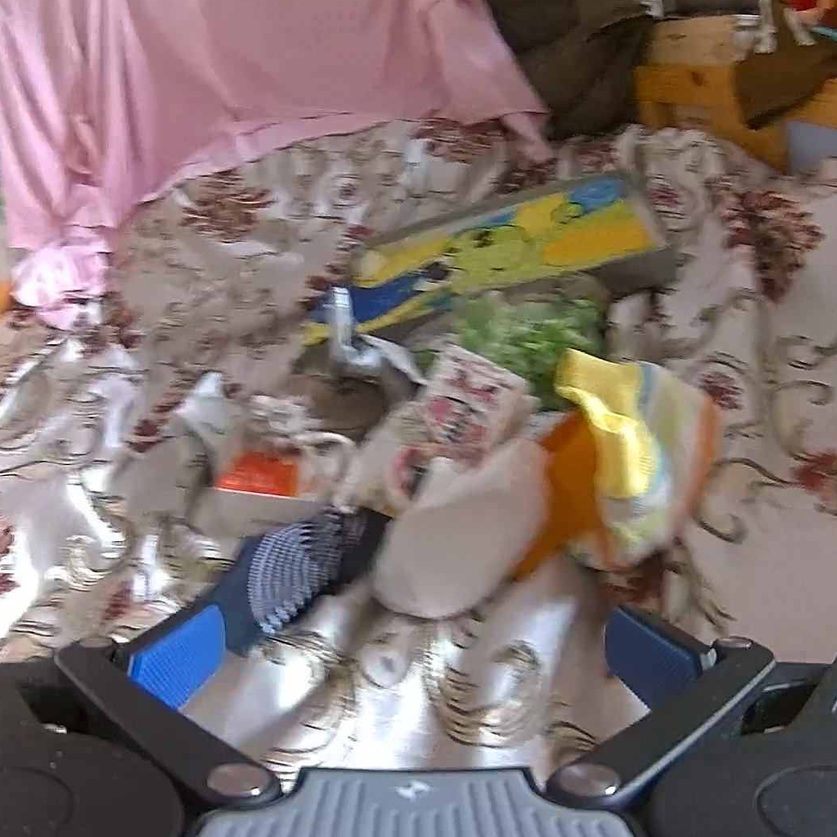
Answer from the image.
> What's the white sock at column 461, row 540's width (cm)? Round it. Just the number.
6
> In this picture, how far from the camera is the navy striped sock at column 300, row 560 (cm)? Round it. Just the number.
33
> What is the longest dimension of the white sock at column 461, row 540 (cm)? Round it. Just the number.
11
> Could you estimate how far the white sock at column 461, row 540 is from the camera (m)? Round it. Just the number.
0.29
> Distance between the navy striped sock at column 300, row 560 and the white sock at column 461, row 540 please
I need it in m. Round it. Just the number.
0.10
